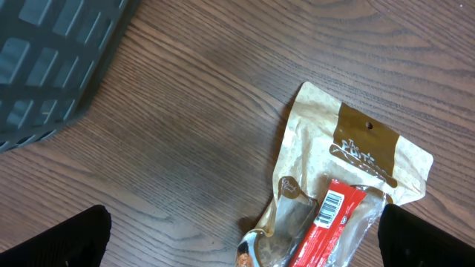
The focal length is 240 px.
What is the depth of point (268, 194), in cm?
25.4
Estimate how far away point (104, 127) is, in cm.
25.1
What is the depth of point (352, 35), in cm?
23.7
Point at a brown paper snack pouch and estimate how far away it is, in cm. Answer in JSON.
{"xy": [340, 147], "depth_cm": 21.2}
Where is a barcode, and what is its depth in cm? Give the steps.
Location: (334, 199)
Endpoints: (321, 226), (337, 192)
Apparent size = √((337 − 321)² + (226 − 192)²) = 38 px
Real size ≈ 3.3 cm
Distance from the camera = focal length × real size / apparent size = 240 × 3.3 / 38 = 20.8 cm
